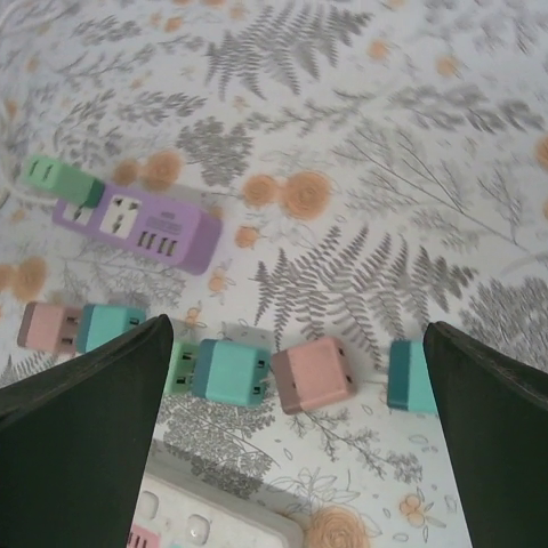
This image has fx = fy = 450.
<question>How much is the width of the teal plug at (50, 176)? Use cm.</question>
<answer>Around 2.5 cm, I'd say.</answer>
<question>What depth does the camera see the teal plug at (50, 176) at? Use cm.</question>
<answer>The teal plug at (50, 176) sits about 34.4 cm away.</answer>
